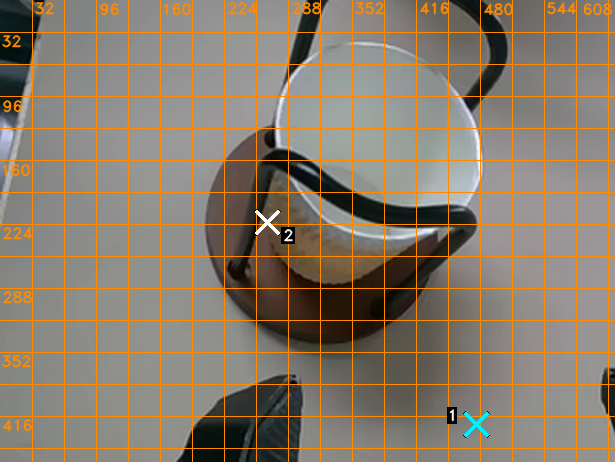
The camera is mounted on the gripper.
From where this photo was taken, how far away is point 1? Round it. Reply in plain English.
31 centimeters from the camera.

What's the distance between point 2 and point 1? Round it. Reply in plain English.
About 13 centimeters apart.

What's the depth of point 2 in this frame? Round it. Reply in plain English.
The camera is 31 centimeters from point 2.

